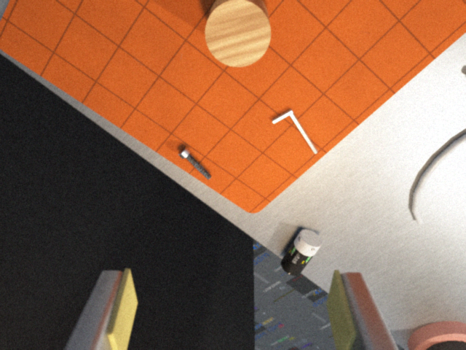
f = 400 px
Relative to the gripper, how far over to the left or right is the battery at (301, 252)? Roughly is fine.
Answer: Looks like 3 inches right.
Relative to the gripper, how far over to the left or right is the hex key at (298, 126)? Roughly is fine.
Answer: Looks like 2 inches right.
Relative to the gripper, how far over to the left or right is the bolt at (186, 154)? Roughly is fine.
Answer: Looks like 2 inches left.
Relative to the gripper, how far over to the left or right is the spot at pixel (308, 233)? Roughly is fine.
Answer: Looks like 3 inches right.
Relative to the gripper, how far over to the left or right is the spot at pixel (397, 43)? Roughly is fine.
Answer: Looks like 5 inches right.
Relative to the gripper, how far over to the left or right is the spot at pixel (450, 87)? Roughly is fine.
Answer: Looks like 7 inches right.
